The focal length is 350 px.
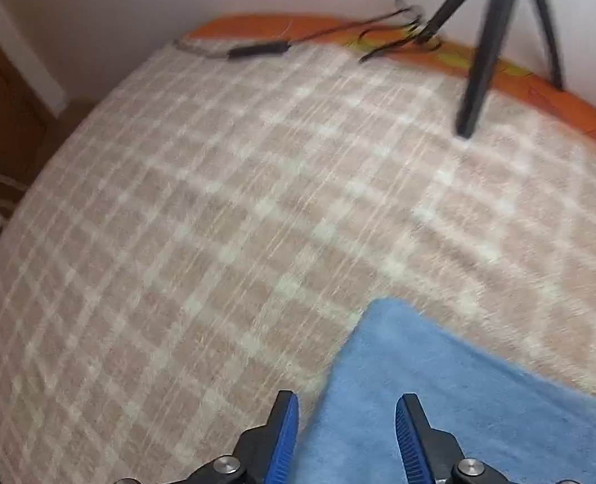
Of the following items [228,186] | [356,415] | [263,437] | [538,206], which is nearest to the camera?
[263,437]

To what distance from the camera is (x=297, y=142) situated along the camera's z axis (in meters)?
0.249

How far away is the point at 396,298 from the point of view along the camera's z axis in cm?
17.9

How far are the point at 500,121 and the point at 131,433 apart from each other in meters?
0.342

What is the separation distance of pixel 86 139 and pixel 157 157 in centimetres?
15.5

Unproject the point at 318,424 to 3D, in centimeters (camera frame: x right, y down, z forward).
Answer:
(0.8, 8.6, 14.8)

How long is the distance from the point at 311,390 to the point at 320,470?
1.70 inches

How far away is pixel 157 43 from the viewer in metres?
0.581

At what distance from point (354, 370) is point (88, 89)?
117.0 cm

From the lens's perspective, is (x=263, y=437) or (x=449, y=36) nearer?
(x=263, y=437)

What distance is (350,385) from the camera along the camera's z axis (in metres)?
0.156

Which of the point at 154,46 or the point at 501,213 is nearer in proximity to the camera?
the point at 501,213

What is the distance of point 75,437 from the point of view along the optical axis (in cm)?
17.8

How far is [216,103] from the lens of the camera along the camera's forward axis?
0.977 ft

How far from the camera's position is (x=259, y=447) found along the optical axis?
2.99 inches

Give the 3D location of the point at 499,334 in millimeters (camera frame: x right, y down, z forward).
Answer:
(108, 47, 159)

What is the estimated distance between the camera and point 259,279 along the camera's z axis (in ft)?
0.665

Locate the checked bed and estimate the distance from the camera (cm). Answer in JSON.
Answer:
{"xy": [227, 234], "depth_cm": 22.3}
